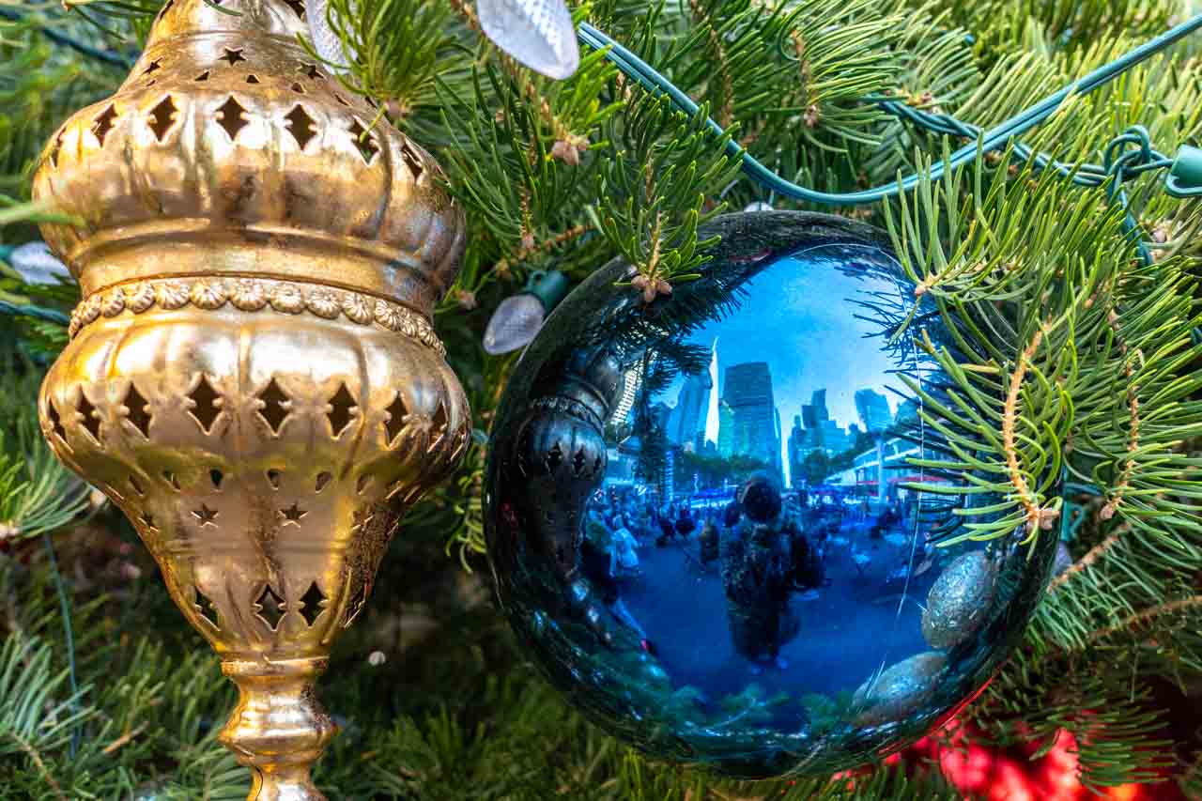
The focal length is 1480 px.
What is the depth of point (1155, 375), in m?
0.279
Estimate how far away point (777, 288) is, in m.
0.269
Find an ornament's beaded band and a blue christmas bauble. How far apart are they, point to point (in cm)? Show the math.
Ornament's beaded band: pixel (255, 302), depth ~ 25.8 cm
Blue christmas bauble: pixel (750, 505), depth ~ 25.6 cm
Gap in the image plane ~ 9.3 cm
Depth gap = 25.8 - 25.6 = 0.2 cm
Straight-line distance = sqrt(gap in the image plane**2 + depth gap**2) = sqrt(9.3**2 + 0.2**2) = 9.3 cm
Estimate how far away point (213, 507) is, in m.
0.265
